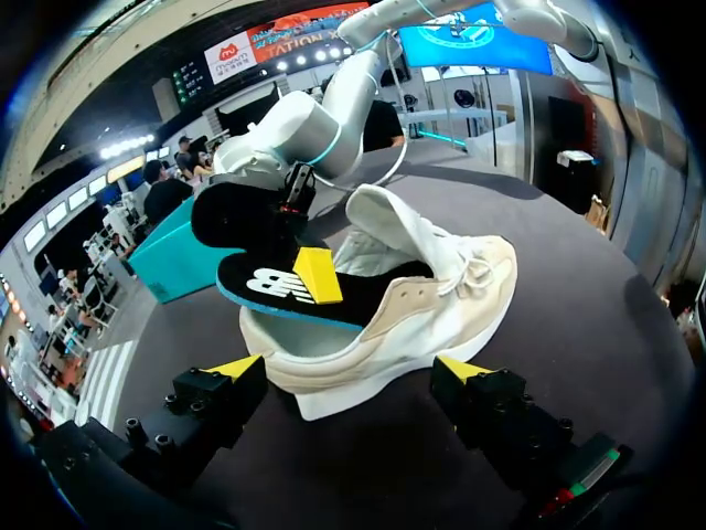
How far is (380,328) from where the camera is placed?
5.97 inches

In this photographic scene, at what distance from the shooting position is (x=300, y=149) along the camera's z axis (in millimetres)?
263

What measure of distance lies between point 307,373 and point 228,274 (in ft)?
0.276

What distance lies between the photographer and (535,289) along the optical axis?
0.223 m

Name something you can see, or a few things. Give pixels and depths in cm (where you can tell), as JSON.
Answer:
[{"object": "dark table", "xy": [585, 366]}, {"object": "cream sneaker", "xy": [441, 301], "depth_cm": 17.2}, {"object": "black insole", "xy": [266, 289], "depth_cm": 13.9}]

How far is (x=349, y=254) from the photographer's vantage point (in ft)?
0.671

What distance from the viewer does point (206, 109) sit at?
4373 mm

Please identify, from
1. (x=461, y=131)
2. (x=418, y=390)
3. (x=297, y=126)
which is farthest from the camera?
(x=461, y=131)

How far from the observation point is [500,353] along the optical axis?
0.187 meters

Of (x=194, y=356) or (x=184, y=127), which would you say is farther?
(x=184, y=127)

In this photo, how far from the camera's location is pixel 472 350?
184 millimetres

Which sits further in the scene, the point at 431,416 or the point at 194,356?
the point at 194,356

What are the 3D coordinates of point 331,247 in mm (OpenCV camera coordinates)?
(-33, -40, 405)

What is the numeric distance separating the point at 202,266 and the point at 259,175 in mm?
253

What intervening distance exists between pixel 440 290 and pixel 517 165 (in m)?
2.062

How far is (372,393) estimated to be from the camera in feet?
0.615

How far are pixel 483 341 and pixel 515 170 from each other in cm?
206.7

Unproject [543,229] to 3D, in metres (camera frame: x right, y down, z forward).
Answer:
(0.331, -0.071, 0.295)
